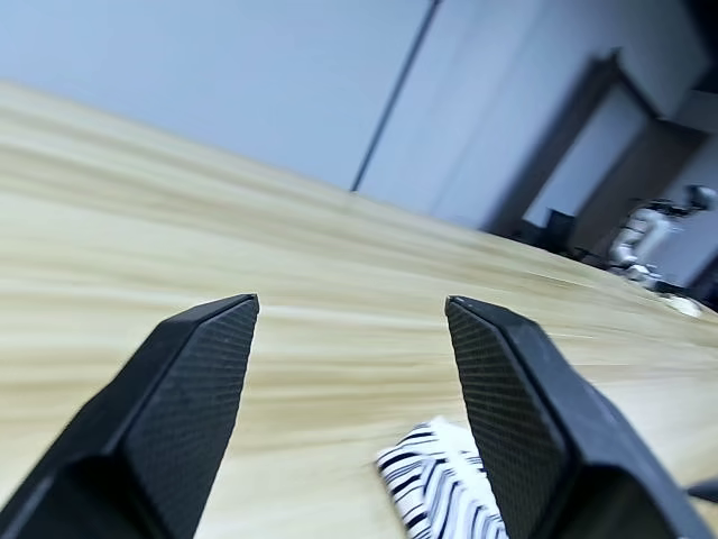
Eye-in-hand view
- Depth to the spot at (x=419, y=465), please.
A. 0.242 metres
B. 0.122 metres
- A. 0.242 metres
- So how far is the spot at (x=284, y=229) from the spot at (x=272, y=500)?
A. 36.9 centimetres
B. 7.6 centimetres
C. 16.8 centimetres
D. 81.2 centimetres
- A. 36.9 centimetres
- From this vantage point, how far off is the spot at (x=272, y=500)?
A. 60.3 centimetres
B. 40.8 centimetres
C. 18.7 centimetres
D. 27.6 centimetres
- C. 18.7 centimetres
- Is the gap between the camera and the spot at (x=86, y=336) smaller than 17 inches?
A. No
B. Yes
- B. Yes
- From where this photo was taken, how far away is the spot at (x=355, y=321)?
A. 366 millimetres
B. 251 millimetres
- A. 366 millimetres
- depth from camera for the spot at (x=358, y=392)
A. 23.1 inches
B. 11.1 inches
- B. 11.1 inches
